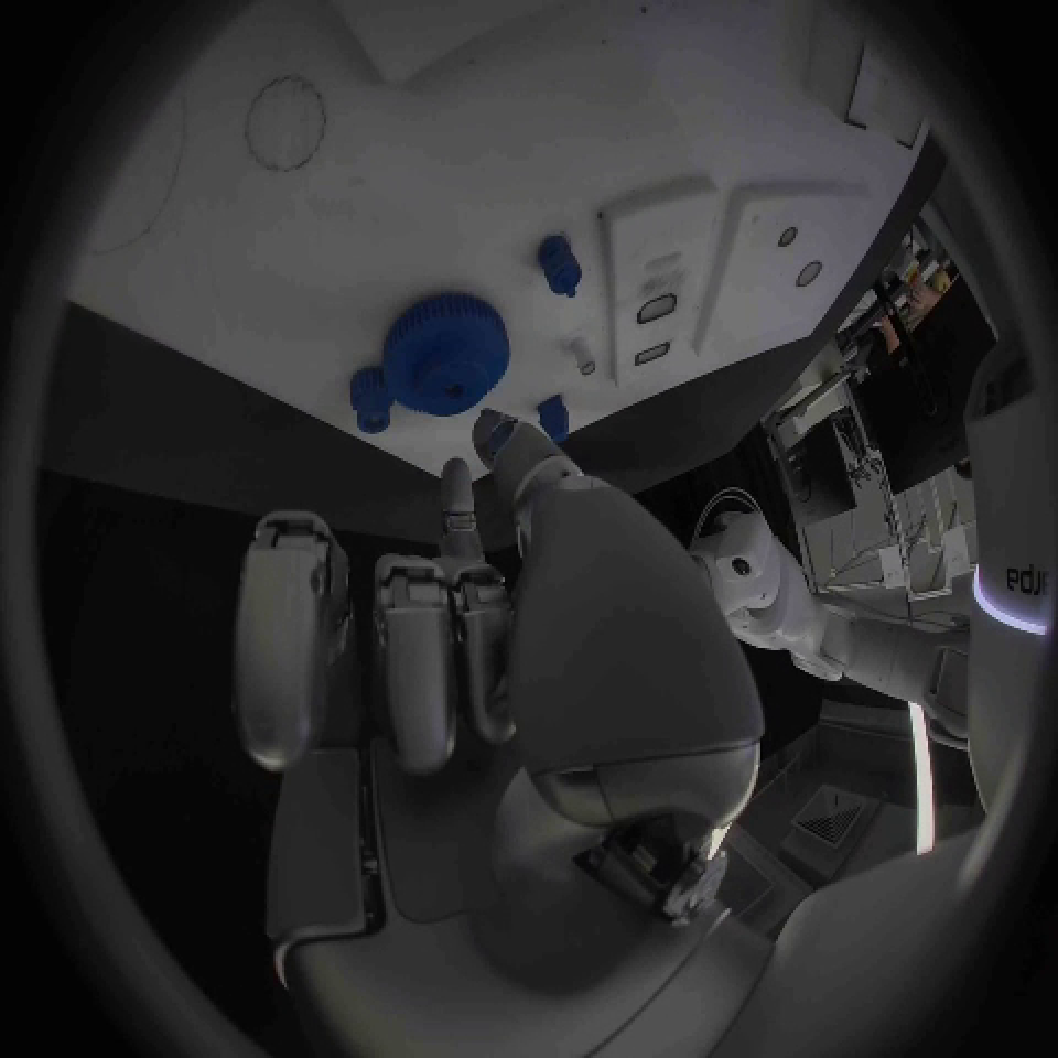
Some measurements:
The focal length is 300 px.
[INFO] the blue gear at pixel x=446, y=351 measured width (millimeters): 55
